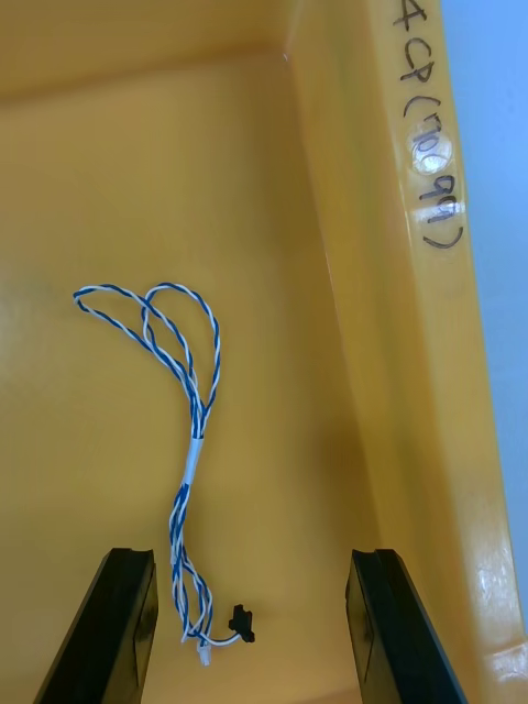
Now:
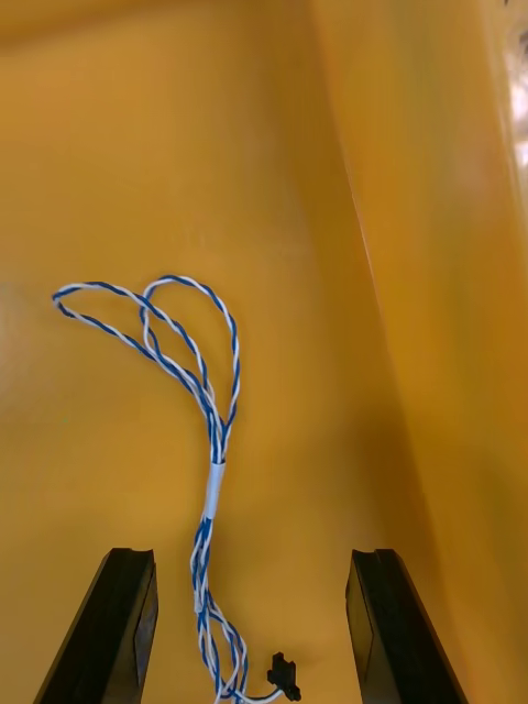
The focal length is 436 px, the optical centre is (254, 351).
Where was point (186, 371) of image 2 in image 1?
[176, 361]
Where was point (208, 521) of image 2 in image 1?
[186, 487]
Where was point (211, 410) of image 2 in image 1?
[194, 394]
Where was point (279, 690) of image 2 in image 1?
[238, 634]
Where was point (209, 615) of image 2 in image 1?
[182, 566]
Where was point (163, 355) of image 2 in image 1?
[158, 347]
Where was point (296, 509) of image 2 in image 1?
[260, 482]
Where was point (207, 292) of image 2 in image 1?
[196, 297]
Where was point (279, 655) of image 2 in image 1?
[240, 606]
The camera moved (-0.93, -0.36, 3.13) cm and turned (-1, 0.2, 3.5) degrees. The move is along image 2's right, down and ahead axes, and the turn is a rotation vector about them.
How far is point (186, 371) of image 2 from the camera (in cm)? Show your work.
Same point in image 1: (176, 361)
Lens distortion: small
Without the rotation = (176, 361) rotated by (1, -0.2, -3.5) degrees = (175, 358)
Shift in y = 358 - 371 = -13 px
Pixels from centre = 358 - 351 = 7 px
Depth = (focal length * move down - pixels from centre * move ahead) / shift = (436 * (-0.36) - 7 * 3.13) / (-13) = (-156.96 - 21.91) / (-13) = -178.87 / (-13) = 13.8 cm
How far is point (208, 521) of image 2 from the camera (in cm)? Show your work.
Same point in image 1: (186, 487)
Lens distortion: small
Without the rotation = (186, 487) rotated by (1, -0.2, -3.5) degrees = (193, 483)
Shift in y = 483 - 521 = -38 px
Pixels from centre = 483 - 351 = 132 px
Depth = (focal length * move down - pixels from centre * move ahead) / shift = (436 * (-0.36) - 132 * 3.13) / (-38) = (-156.96 - 413.16) / (-38) = -570.12 / (-38) = 15.0 cm
